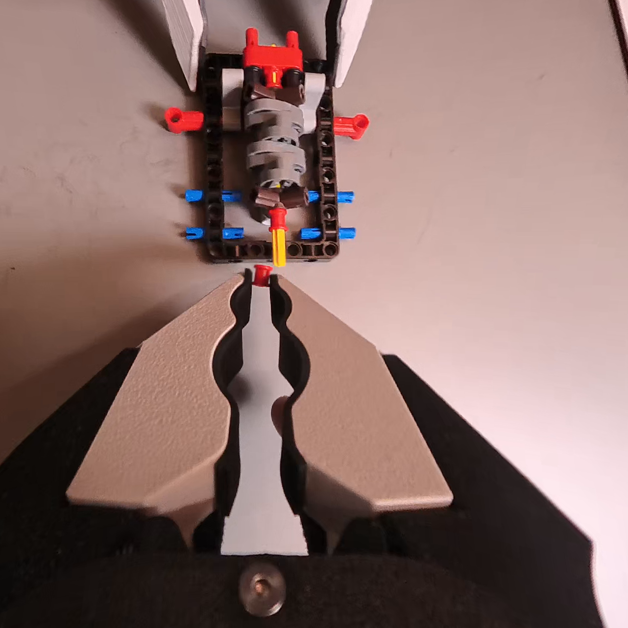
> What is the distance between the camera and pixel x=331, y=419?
8 cm
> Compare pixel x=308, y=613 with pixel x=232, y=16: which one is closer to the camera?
pixel x=308, y=613
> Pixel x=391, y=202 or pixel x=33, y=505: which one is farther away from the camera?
pixel x=391, y=202
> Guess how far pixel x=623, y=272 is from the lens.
22 cm
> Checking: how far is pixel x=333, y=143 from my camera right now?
17 cm
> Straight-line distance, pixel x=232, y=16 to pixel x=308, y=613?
22 cm
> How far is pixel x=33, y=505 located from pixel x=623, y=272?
25 cm
